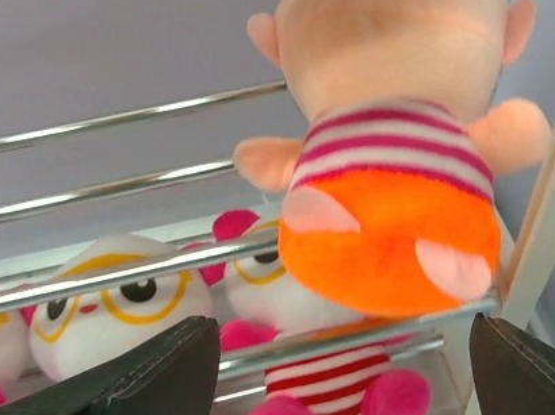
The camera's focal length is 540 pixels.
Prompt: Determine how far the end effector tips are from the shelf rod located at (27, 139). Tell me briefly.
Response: roughly 0.254 m

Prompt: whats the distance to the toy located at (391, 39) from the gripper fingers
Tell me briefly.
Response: Around 0.112 m, I'd say.

